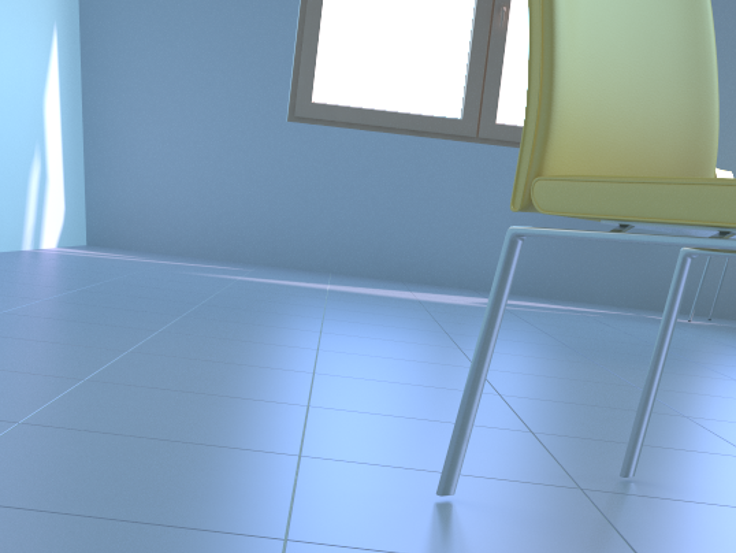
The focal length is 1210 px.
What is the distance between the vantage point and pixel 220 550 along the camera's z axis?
1062mm

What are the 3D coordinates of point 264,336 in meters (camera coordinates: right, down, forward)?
(-0.24, 0.14, 2.82)

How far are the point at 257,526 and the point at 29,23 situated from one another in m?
4.16

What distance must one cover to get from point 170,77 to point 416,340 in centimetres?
316

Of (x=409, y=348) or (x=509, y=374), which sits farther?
(x=409, y=348)

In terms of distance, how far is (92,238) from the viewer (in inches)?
233

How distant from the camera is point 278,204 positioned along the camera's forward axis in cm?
594

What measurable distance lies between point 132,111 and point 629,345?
3.06 m

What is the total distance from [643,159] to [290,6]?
464 centimetres

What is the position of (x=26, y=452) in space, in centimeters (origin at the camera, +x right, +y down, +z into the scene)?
(-38, 20, 135)

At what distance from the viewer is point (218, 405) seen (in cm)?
180

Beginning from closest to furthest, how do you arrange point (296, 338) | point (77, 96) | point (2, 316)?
point (2, 316), point (296, 338), point (77, 96)

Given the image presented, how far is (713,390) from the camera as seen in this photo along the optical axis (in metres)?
2.80

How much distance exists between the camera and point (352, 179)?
19.5 feet

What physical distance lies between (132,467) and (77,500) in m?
0.17

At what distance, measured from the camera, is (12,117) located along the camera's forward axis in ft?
15.2

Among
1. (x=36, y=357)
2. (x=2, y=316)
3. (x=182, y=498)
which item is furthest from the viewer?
(x=2, y=316)

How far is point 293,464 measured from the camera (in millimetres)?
1456

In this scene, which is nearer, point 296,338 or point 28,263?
point 296,338

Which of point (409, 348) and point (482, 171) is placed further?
point (482, 171)

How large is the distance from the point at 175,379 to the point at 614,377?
4.02 ft

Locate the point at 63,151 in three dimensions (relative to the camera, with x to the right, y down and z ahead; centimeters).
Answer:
(-138, -57, 548)

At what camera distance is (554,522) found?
52.2 inches
